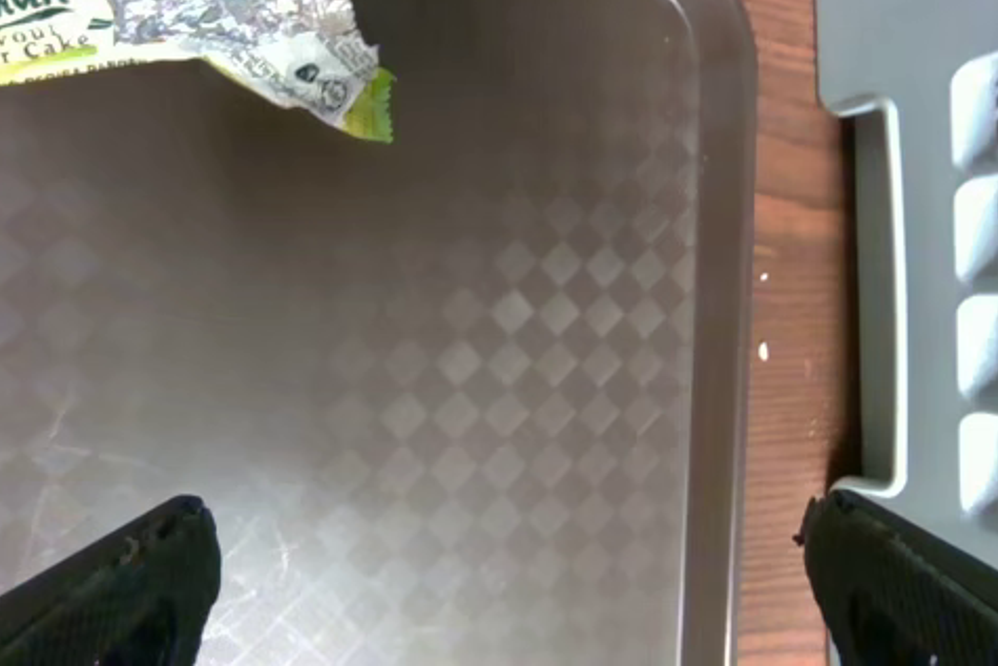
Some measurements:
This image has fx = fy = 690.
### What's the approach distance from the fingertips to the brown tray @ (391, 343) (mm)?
approximately 120 millimeters

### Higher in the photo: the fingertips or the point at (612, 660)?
the fingertips

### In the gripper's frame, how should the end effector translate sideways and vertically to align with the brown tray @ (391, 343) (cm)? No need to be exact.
left: 4 centimeters / down: 4 centimeters

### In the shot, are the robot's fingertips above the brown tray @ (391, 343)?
no

